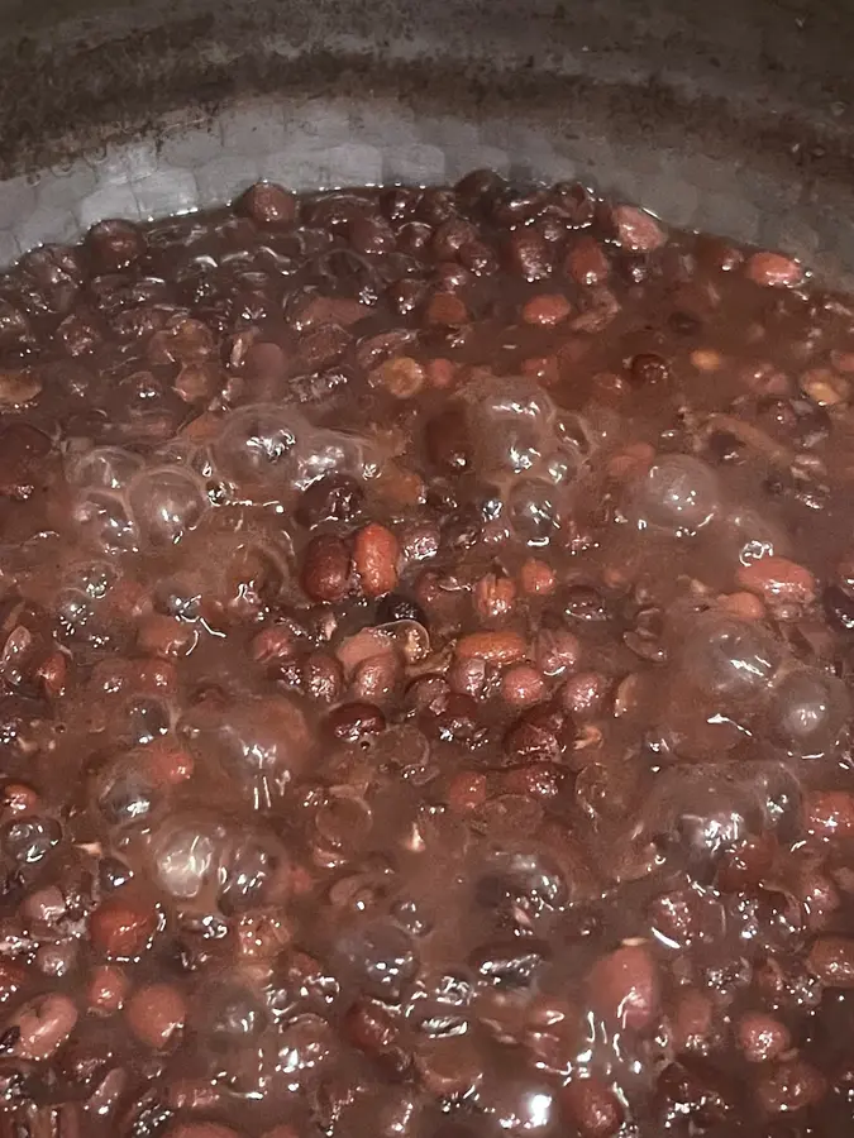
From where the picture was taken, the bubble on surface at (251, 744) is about 260 mm away.
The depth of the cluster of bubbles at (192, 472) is 285 mm.
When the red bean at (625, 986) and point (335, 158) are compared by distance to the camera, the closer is the red bean at (625, 986).
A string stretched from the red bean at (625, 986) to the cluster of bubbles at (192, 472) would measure 100 mm.
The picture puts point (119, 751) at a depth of 261 mm.
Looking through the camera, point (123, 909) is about 248 mm away.
